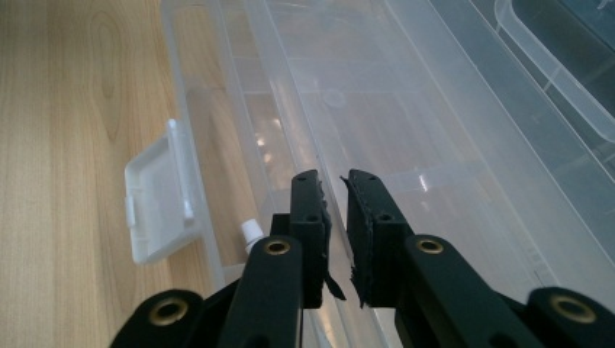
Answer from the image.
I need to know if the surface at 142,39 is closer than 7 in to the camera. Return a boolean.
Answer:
False
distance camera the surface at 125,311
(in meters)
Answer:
About 0.206 m
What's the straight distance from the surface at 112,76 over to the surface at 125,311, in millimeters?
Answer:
About 216 mm
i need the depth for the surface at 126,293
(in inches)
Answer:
About 8.3 in
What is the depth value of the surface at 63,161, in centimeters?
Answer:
About 24.3 cm
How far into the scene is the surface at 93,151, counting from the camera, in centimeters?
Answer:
About 25.5 cm
